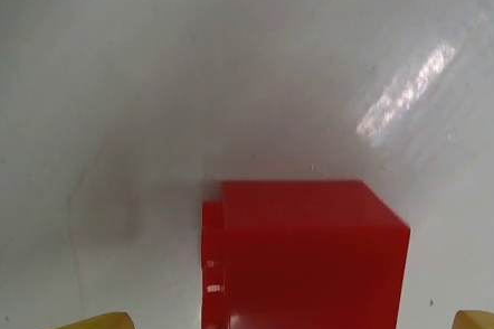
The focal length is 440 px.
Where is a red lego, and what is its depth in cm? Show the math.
Pixel: (307, 268)
Endpoints: (201, 271), (404, 271)
Size in the image = 404 - 201 = 203 px
Physical size ≈ 4.3 cm
Distance = focal length · physical size / size in the image = 440 · 4.3 / 203 = 9.3 cm
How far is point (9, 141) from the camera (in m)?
0.102
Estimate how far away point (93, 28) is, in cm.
9.8
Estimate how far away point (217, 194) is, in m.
0.114
